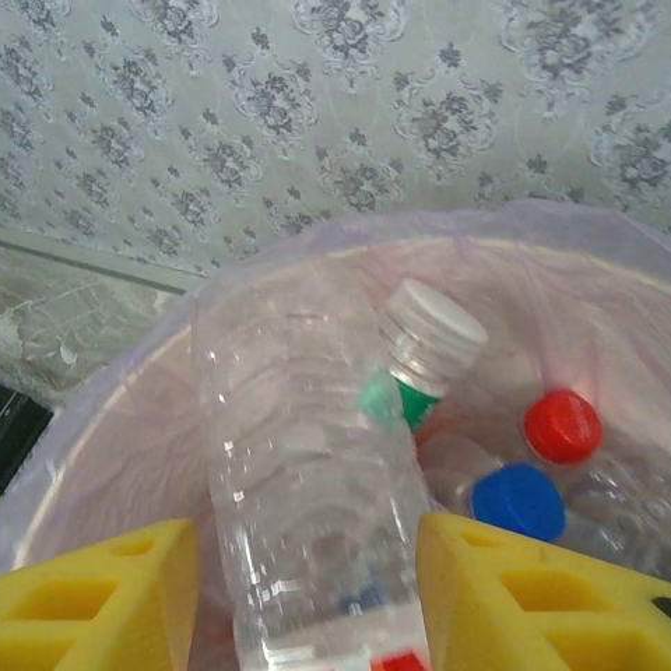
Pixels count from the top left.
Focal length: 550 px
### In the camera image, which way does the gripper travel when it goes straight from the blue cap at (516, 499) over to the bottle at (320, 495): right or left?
left

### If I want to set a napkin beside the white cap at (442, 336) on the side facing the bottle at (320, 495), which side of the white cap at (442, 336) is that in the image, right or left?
left

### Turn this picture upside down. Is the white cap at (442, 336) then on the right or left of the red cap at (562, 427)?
right

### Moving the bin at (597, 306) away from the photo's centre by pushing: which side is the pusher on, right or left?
left

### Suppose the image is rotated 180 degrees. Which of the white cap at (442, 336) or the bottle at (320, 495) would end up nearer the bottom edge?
the white cap

